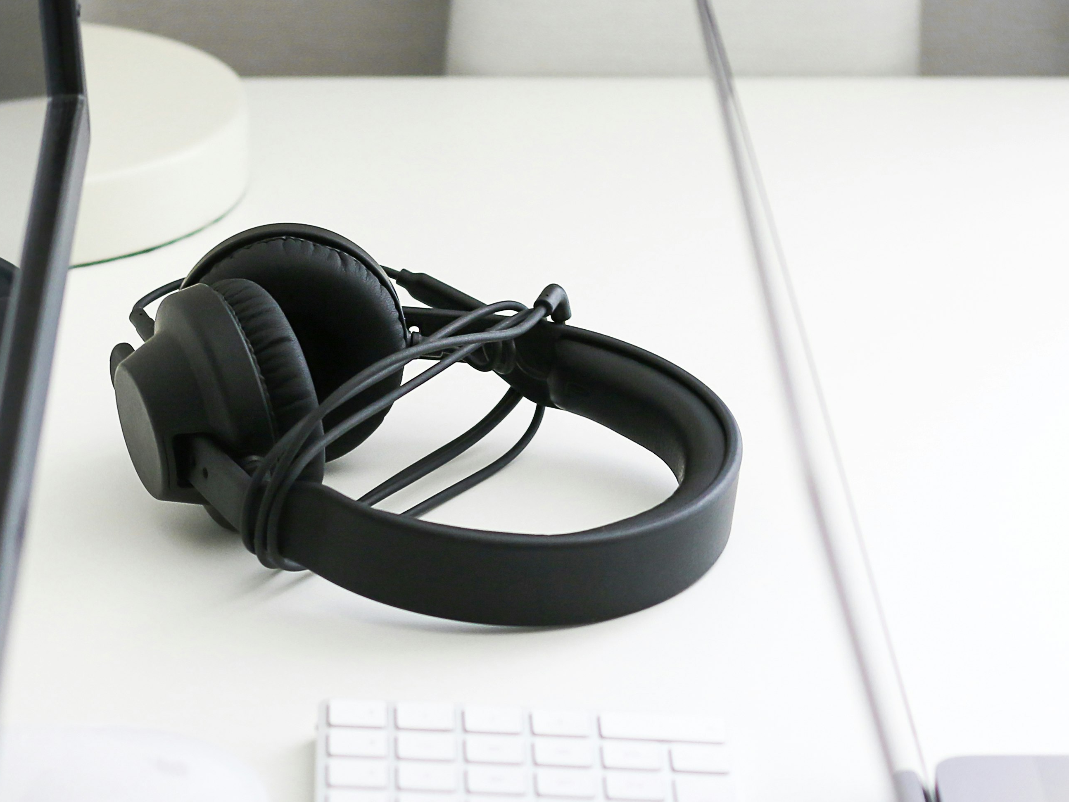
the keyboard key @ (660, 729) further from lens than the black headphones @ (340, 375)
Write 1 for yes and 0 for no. 0
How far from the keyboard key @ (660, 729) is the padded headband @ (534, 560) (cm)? 6.3
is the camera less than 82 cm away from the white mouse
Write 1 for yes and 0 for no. 1
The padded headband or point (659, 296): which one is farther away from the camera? point (659, 296)
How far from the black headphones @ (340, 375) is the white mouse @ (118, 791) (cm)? 20.2
